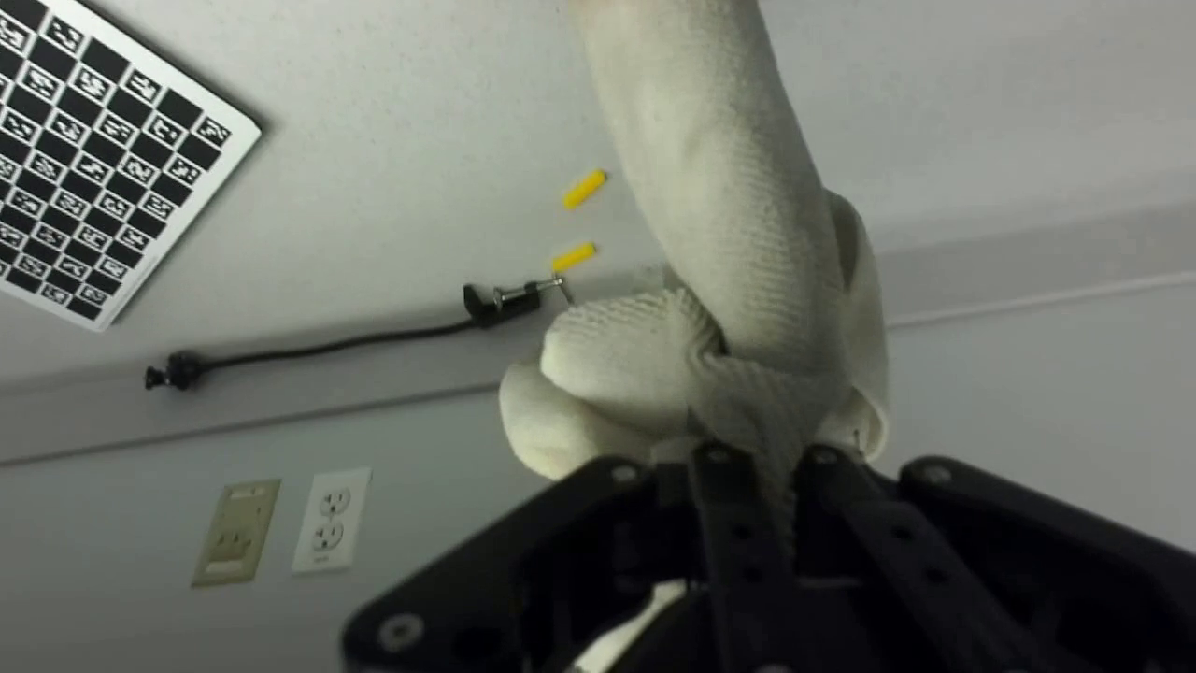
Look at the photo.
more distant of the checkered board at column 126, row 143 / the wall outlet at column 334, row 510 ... the wall outlet
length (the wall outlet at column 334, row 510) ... 112 millimetres
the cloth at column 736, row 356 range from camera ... 145 millimetres
